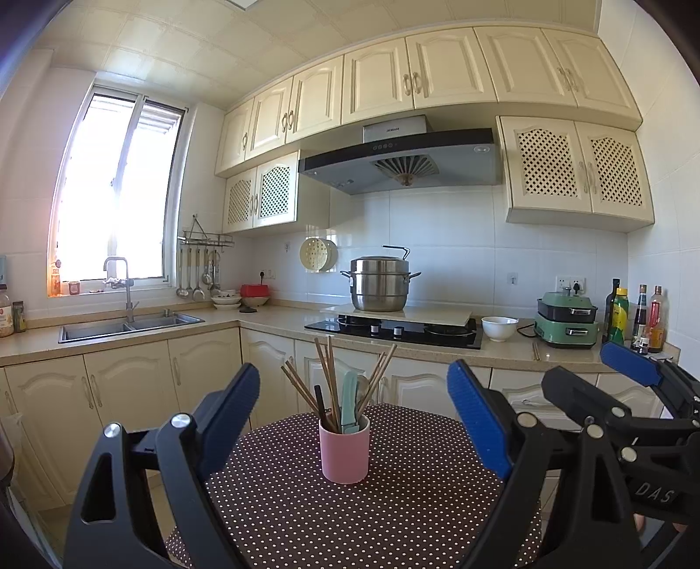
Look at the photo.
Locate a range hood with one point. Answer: (400,162)
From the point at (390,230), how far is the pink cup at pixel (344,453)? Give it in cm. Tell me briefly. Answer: About 130.4 centimetres apart.
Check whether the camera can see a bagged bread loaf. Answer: Nope.
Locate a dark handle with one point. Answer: (320,403)
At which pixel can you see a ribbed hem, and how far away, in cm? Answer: The camera can't see the ribbed hem from here.
